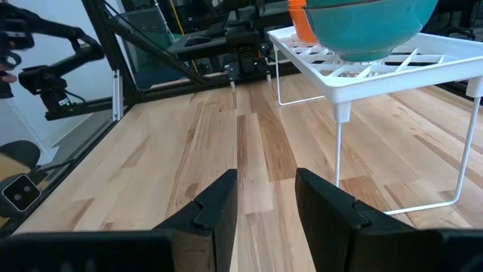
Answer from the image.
How deep is the top bowl @ column 361, row 30 relative to the fingertips, in the gripper's pointing direction? -> 12.2 centimetres
Using the camera on my hand, how far up or down is the top bowl @ column 361, row 30 from where I point? -> 6.7 centimetres up
Does the top bowl @ column 361, row 30 lie on the left-hand or right-hand side of the gripper? -> right
